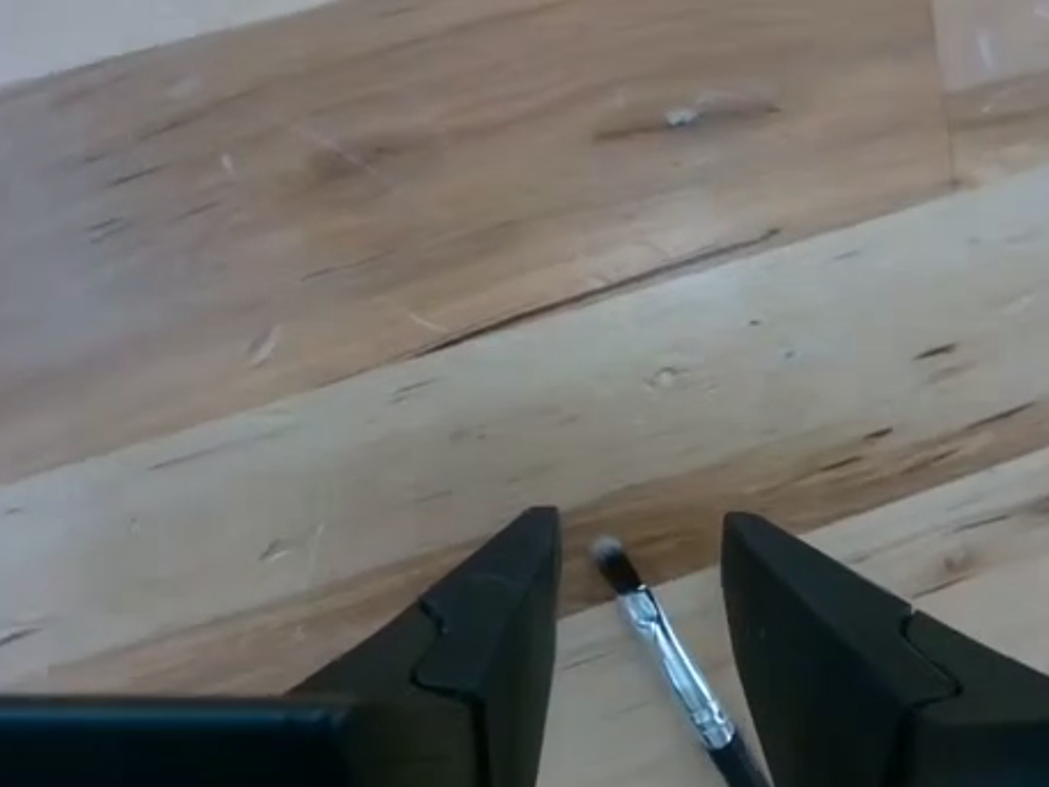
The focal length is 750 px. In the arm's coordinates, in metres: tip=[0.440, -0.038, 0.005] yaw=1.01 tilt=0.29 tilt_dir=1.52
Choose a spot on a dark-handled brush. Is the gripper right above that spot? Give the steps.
Dark-handled brush: at (708, 719)
Where the gripper would land: (635, 548)
Offset right in the image ≈ 0.007 m
Offset up in the image ≈ -0.023 m
Image right, in the arm's axes = (cos(yaw), sin(yaw)) = (cos(1.01), sin(1.01)) = (0.532, 0.847)
Image up, in the arm's axes = (-sin(yaw), cos(yaw)) = (-0.847, 0.532)
Move = offset right × image right + offset up × image up = 0.007 × (0.532, 0.847) + (-0.023) × (-0.847, 0.532) = (0.023, -0.006) m
New position = tip + move = (0.440, -0.038) + (0.023, -0.006) = (0.463, -0.044) m
Length of the move = √(0.023² + (-0.006)²) = 0.024 m
Lined up (within 0.02 m)? 0.024 ≥ 0.02, so no
